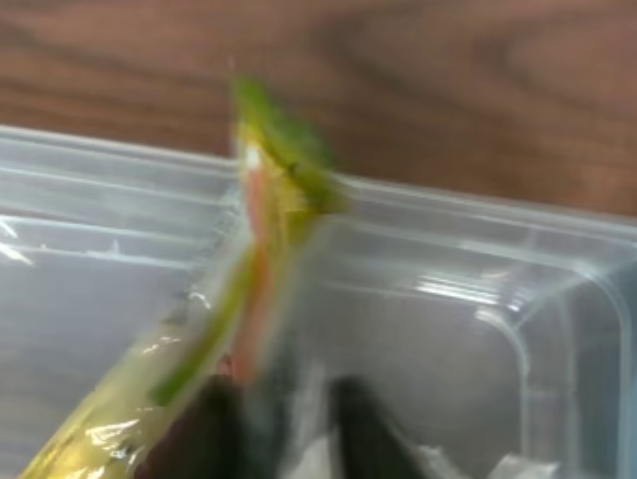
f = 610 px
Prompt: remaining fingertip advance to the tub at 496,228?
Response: Roughly 17.4cm.

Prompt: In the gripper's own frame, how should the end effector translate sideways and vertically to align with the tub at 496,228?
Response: 10.1cm to the right, then 6.6cm down.

